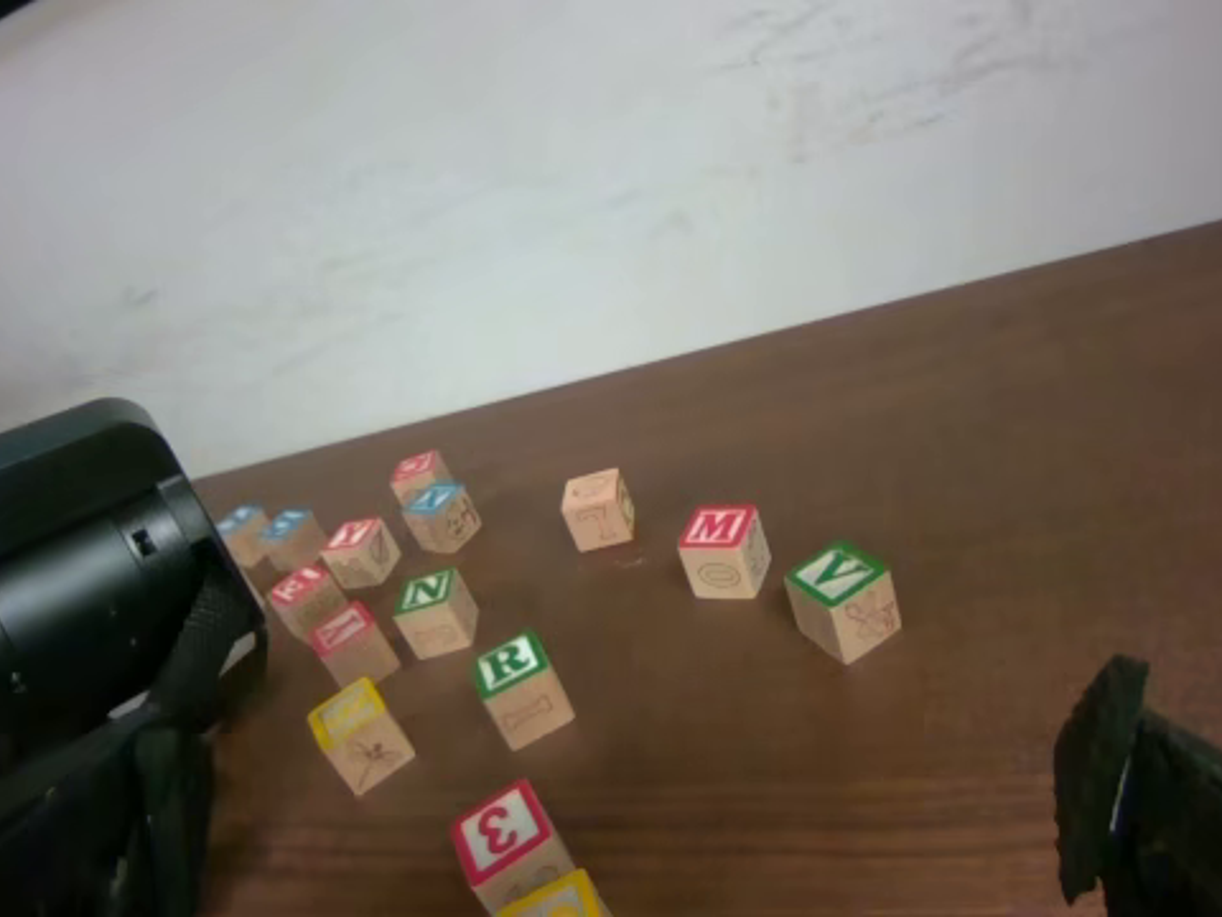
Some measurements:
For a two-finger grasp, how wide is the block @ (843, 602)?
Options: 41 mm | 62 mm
41 mm
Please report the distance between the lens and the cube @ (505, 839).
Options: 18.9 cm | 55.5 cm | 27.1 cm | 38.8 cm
27.1 cm
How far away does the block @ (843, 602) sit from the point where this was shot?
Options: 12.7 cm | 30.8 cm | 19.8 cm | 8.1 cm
30.8 cm
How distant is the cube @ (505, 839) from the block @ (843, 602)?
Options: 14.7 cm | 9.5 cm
14.7 cm
